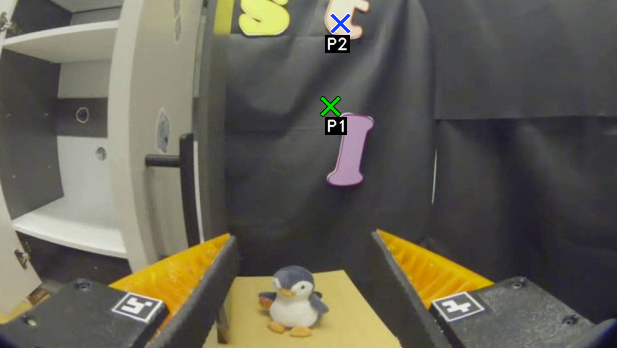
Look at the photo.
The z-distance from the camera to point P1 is 953 millimeters.
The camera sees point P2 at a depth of 879 millimeters.
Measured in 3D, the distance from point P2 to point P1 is 368 millimeters.
